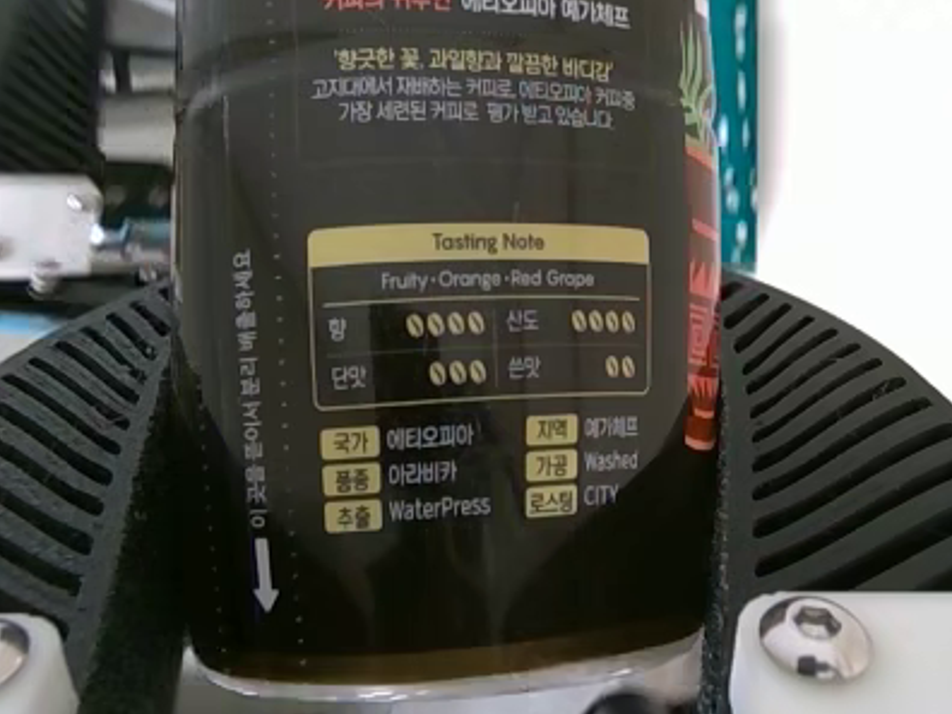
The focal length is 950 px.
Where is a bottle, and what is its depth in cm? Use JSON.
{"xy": [445, 277], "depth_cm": 8.6}
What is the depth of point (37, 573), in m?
0.076
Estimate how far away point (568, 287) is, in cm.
8.8
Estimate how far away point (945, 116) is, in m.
0.419
